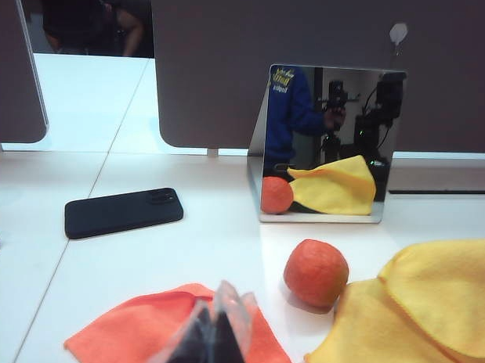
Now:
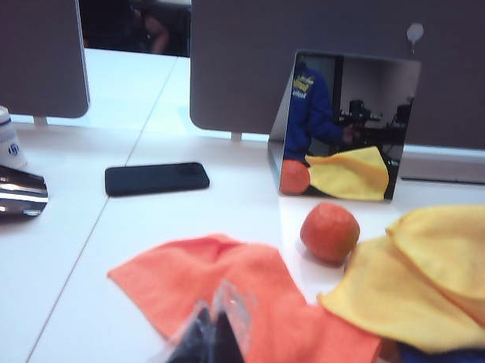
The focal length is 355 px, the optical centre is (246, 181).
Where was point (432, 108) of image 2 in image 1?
[418, 112]
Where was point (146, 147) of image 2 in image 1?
[112, 172]
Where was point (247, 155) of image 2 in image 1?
[225, 173]
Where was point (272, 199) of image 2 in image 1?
[252, 228]
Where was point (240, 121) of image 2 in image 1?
[216, 135]
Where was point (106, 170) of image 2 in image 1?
[67, 205]
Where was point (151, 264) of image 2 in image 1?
[114, 328]
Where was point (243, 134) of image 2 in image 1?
[219, 150]
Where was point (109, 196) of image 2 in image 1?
[69, 239]
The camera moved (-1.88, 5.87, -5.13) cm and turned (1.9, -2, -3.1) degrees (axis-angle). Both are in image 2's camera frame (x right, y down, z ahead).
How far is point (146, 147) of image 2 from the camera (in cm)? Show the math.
In image 1: (112, 172)
Lens distortion: small
With the camera's turn undone = (112, 172) rotated by (-1.9, 2, 3.1) degrees = (126, 177)
Shift in y = 177 − 147 = 30 px
Pixels from centre = 177 − 181 = -4 px
Depth = (focal length × move down − pixels from centre × move ahead) ÷ shift = (355 × 5.87 − (-4) × (-5.13)) ÷ 30 = (2083.85 − 20.52) ÷ 30 = 2063.33 ÷ 30 = 68.8 cm
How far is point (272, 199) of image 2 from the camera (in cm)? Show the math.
In image 1: (252, 228)
Lens distortion: small
With the camera's turn undone = (252, 228) rotated by (-1.9, 2, 3.1) degrees = (262, 241)
Shift in y = 241 − 199 = 42 px
Pixels from centre = 241 − 181 = 60 px
Depth = (focal length × move down − pixels from centre × move ahead) ÷ shift = (355 × 5.87 − 60 × (-5.13)) ÷ 42 = (2083.85 − (-307.8)) ÷ 42 = 2391.65 ÷ 42 = 56.9 cm
